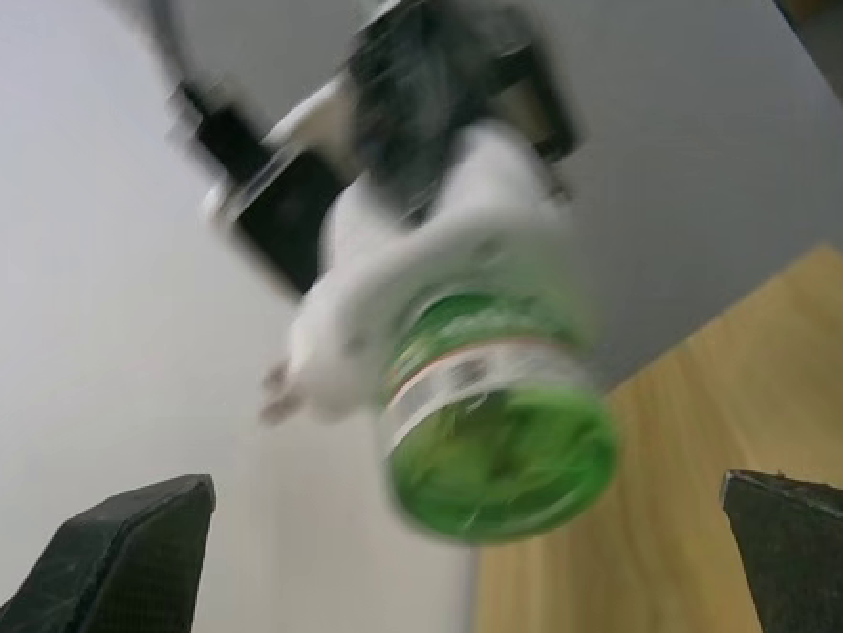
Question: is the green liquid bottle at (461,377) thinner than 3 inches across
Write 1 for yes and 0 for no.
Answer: 1

